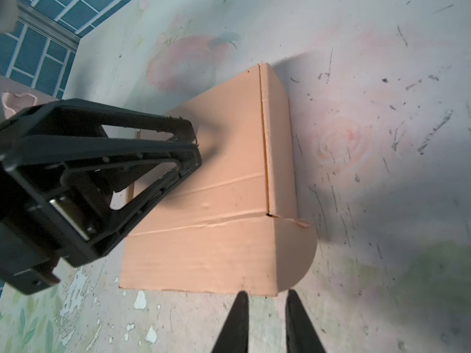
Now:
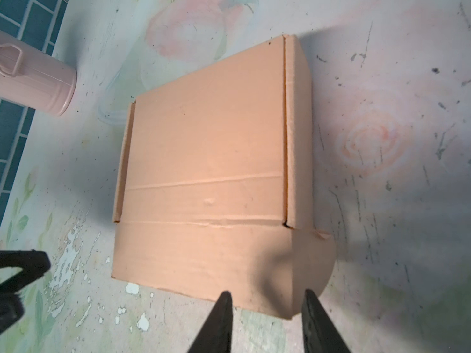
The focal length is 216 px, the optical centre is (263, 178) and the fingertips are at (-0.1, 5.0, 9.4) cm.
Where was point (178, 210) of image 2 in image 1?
[179, 216]
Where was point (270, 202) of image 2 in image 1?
[255, 197]
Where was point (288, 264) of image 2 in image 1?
[272, 247]
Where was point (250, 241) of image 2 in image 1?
[241, 233]
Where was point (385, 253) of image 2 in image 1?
[360, 236]
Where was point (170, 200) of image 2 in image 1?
[172, 210]
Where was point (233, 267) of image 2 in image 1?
[226, 259]
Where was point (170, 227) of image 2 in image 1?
[172, 233]
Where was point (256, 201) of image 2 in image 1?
[244, 199]
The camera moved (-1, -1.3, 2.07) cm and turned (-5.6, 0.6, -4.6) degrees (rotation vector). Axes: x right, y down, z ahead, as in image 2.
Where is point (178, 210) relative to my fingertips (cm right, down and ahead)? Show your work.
Match in image 1: (179, 216)
Lens distortion: small
With the camera's turn undone = (179, 216) rotated by (5.6, -0.6, 4.6) degrees = (175, 188)
Parallax in y = 188 - 210 = -22 px
Pixels from centre = 188 - 178 = 10 px
Depth = (focal length * move down - pixels from centre * move ahead) / parallax = (216 * (-1.3) - 10 * 2.07) / (-22) = (-280.8 - 20.7) / (-22) = -301.5 / (-22) = 13.7 cm
Right of the camera = (x - centre x) * depth / focal length = (178 - 263) * 13.7 / 216 = -5.4 cm
Down from the camera = (y - centre y) * depth / focal length = (210 - 178) * 13.7 / 216 = 2.0 cm
From the fingertips = (right, down, depth) - fingertips = (-5.4, 2.0, 13.7) - (-0.1, 5.0, 9.4) = (-5.3, -3.0, 4.3) cm
Between the fingers? no
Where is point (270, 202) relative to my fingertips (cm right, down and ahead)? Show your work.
Match in image 1: (255, 197)
Lens distortion: small
With the camera's turn undone = (255, 197) rotated by (5.6, -0.6, 4.6) degrees = (252, 175)
Parallax in y = 175 - 202 = -27 px
Pixels from centre = 175 - 178 = -3 px
Depth = (focal length * move down - pixels from centre * move ahead) / parallax = (216 * (-1.3) - (-3) * 2.07) / (-27) = (-280.8 - (-6.21)) / (-27) = -274.59 / (-27) = 10.2 cm
Right of the camera = (x - centre x) * depth / focal length = (270 - 263) * 10.2 / 216 = 0.3 cm
Down from the camera = (y - centre y) * depth / focal length = (202 - 178) * 10.2 / 216 = 1.1 cm
From the fingertips = (right, down, depth) - fingertips = (0.3, 1.1, 10.2) - (-0.1, 5.0, 9.4) = (0.4, -3.9, 0.8) cm
Between the fingers? no
